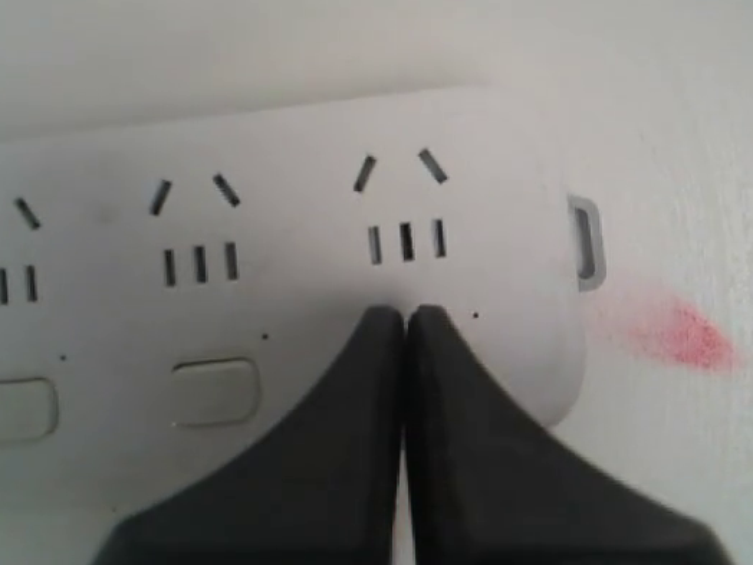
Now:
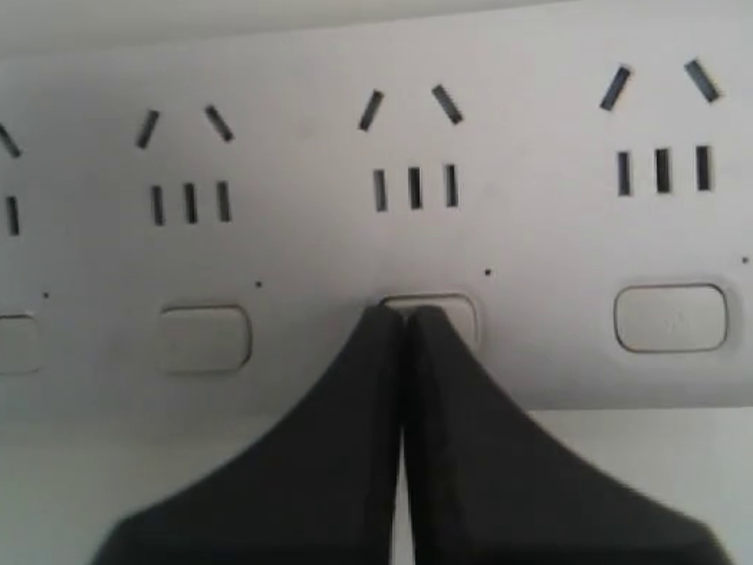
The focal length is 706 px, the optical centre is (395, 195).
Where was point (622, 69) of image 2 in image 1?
[369, 158]
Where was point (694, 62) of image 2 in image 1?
[426, 151]
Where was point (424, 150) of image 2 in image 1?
[208, 231]
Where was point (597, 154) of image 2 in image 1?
[352, 229]
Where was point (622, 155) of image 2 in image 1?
[373, 230]
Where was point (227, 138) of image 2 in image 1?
[35, 227]
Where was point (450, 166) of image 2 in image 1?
[230, 243]
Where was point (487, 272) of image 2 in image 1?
[265, 336]
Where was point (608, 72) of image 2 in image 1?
[358, 160]
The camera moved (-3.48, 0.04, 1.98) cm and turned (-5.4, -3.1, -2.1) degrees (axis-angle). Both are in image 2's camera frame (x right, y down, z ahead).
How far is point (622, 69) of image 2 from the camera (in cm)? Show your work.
Same point in image 1: (369, 158)
Lens distortion: small
With the camera's turn undone = (369, 158) rotated by (5.4, 3.1, 2.1) degrees = (410, 91)
Parallax in x = 410 - 622 = -212 px
Pixels from centre = 410 - 395 = 15 px
Depth = (focal length * move right - pixels from centre * move ahead) / parallax = (706 * (-3.48) - 15 * 1.98) / (-212) = (-2456.88 - 29.7) / (-212) = -2486.58 / (-212) = 11.7 cm
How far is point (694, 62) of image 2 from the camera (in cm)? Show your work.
Same point in image 1: (426, 151)
Lens distortion: small
With the camera's turn undone = (426, 151) rotated by (5.4, 3.1, 2.1) degrees = (468, 85)
Parallax in x = 468 - 694 = -226 px
Pixels from centre = 468 - 395 = 73 px
Depth = (focal length * move right - pixels from centre * move ahead) / parallax = (706 * (-3.48) - 73 * 1.98) / (-226) = (-2456.88 - 144.54) / (-226) = -2601.42 / (-226) = 11.5 cm
